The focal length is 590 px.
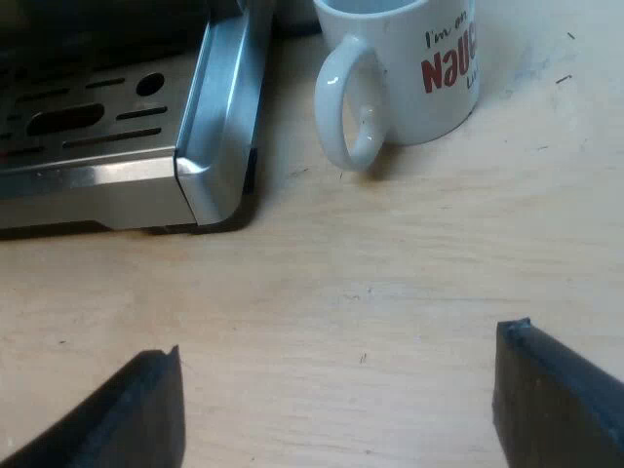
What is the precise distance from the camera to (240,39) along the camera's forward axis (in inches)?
14.59

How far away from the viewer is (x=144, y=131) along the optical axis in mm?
341

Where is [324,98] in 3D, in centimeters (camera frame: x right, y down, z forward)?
(0.2, -7.1, 29.1)

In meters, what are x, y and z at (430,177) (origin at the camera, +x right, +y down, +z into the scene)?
(0.063, -0.038, 0.341)

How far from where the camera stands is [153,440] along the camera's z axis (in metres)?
0.096

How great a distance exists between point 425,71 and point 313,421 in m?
0.185

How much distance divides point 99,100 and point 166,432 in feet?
1.022

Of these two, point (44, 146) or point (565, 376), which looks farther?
point (44, 146)

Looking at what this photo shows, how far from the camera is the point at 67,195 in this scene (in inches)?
13.72

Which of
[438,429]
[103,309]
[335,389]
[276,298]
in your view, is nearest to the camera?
[438,429]

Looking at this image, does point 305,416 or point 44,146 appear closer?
point 305,416

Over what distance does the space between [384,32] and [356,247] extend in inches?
4.43

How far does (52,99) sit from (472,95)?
262mm

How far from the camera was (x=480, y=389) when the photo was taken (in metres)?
0.273

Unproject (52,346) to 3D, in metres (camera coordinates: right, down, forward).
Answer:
(-0.158, 0.060, 0.353)

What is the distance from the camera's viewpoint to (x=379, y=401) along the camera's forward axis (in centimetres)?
28.3

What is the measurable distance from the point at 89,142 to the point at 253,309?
0.460 ft

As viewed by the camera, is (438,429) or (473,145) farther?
(473,145)

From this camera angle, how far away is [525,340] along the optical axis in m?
0.101

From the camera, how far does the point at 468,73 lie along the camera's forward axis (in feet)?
1.086

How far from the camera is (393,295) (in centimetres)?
30.9

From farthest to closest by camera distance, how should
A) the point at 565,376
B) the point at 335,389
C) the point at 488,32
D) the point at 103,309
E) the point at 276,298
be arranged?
the point at 488,32 > the point at 103,309 > the point at 276,298 > the point at 335,389 > the point at 565,376

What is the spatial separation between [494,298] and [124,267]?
22.1cm
